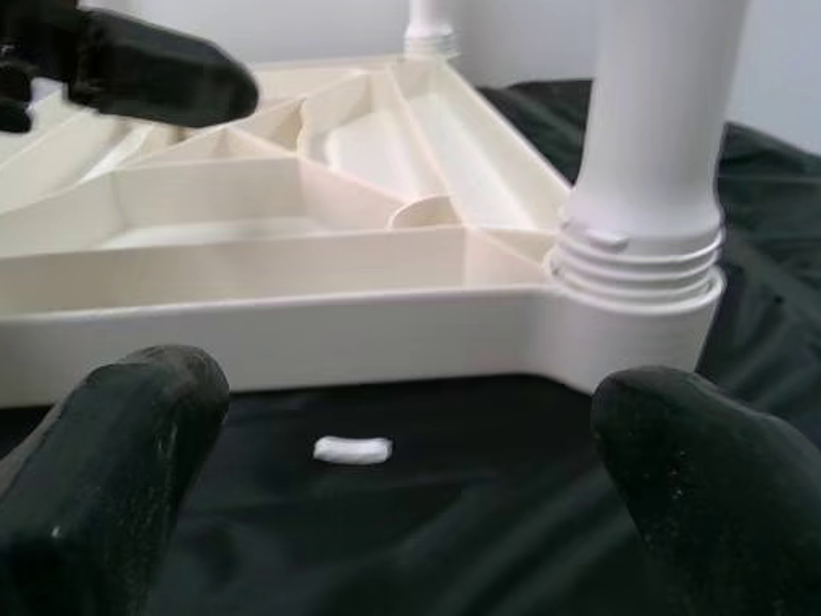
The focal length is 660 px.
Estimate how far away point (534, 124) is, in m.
0.53
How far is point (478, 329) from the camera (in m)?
0.24
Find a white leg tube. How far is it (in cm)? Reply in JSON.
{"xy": [642, 231], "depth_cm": 21.1}
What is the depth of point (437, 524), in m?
0.19
